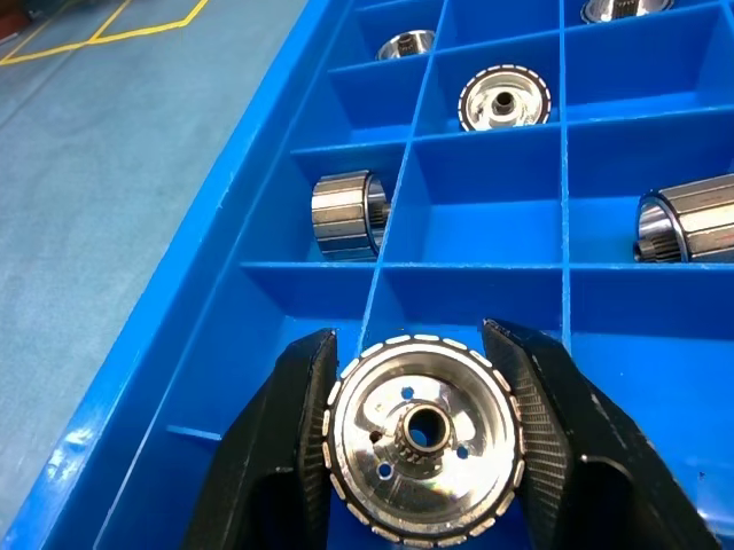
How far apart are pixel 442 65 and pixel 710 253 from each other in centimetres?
12.8

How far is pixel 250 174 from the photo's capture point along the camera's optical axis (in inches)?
6.35

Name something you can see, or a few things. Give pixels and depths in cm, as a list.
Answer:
- metal rollers (421, 432): 8.7 cm

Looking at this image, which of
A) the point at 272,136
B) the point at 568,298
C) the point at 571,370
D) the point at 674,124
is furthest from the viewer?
the point at 272,136

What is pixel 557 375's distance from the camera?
0.08 metres

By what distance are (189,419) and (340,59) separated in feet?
0.60

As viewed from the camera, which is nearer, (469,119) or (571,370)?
(571,370)

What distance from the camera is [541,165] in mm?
164

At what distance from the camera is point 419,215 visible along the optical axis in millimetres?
175

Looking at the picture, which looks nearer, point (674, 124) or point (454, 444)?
point (454, 444)

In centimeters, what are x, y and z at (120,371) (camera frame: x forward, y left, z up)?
(11.3, 6.2, -2.4)

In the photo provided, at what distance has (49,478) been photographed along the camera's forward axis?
102mm

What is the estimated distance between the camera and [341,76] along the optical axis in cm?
21.2

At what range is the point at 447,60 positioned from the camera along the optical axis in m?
0.19

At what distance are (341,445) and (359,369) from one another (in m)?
0.01

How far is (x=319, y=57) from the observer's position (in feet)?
0.69

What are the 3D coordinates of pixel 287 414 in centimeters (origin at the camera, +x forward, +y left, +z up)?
(7.2, 1.3, -2.2)

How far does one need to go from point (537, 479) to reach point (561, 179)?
0.10m
